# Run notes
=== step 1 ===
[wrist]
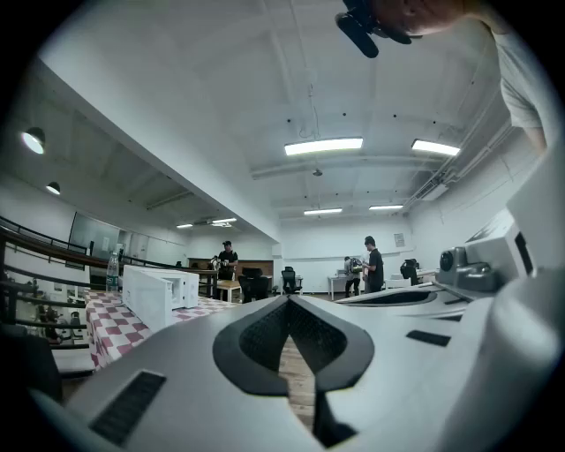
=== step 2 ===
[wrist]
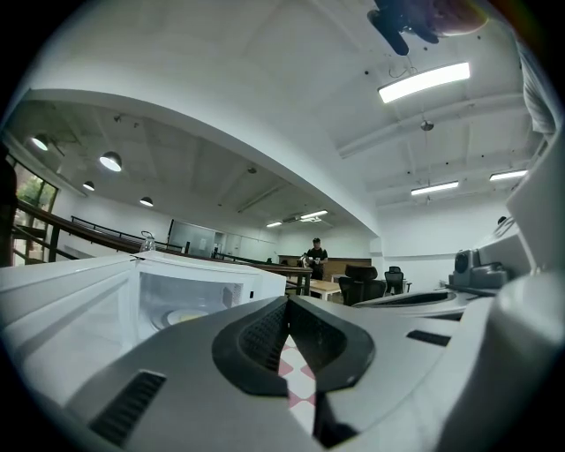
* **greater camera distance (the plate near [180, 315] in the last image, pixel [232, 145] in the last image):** pixel [232, 145] in the last image
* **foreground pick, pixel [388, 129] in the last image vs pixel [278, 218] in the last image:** pixel [388, 129] in the last image
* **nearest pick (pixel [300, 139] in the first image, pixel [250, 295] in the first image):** pixel [250, 295] in the first image
